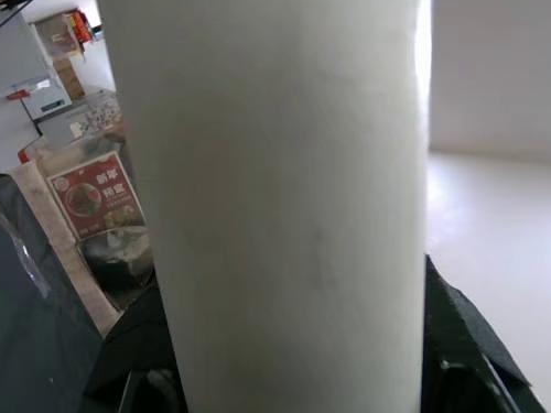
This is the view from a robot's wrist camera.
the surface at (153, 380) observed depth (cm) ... 6.0
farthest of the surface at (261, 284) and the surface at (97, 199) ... surface at (97, 199)
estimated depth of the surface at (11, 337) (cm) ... 47.9
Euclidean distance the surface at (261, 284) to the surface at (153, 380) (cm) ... 2.2
